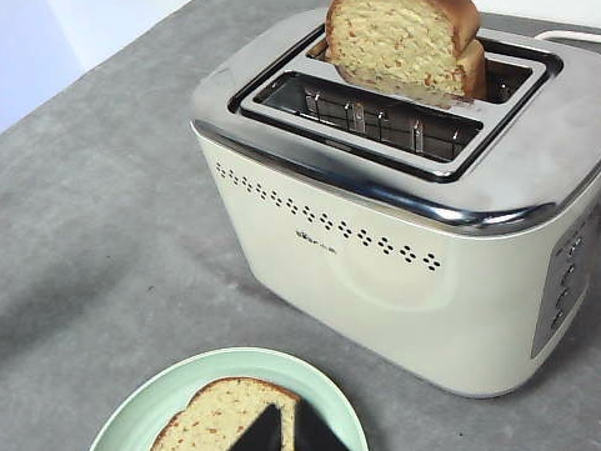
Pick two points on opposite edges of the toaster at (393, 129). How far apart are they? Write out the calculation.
Physical size ≈ 28.5 cm
Endpoints: (279, 22), (580, 304)
Size in the image = √((580 - 279)² + (304 - 22)²) = 412 px
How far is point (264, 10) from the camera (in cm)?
86.5
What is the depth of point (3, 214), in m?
0.66
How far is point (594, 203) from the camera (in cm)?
28.7
